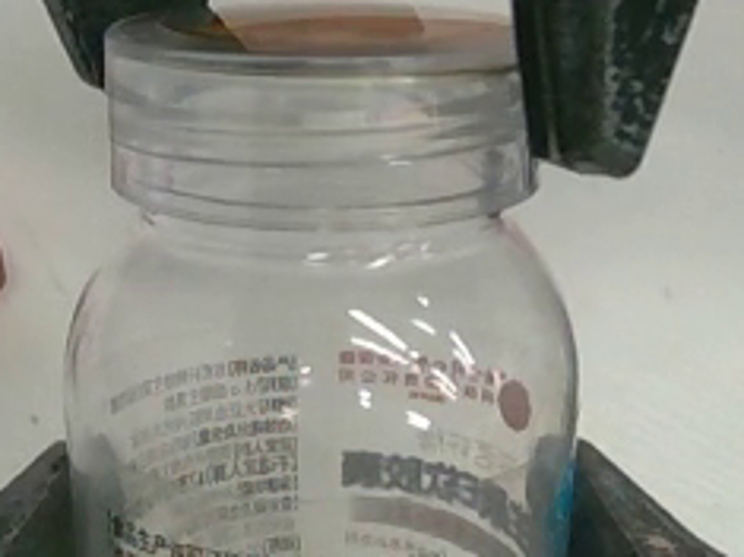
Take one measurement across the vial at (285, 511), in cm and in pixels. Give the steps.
True span ≈ 4.6 cm
Edge pixels: (77, 511), (568, 511)
Span in the image = 568 − 77 = 491 px
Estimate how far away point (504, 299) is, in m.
0.106
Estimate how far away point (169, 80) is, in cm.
9.7
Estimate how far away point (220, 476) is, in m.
0.103
